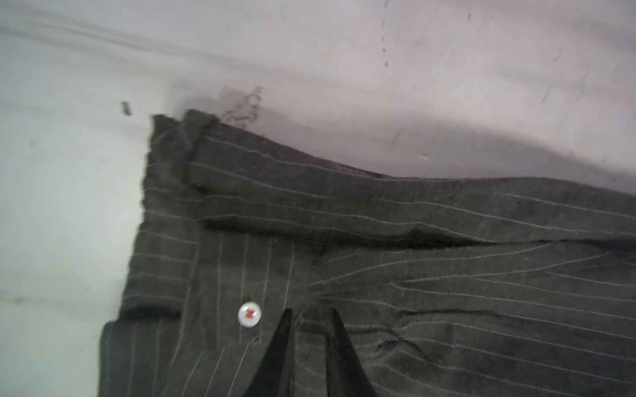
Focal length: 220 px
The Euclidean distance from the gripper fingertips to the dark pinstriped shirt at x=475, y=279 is 9.4 centimeters.
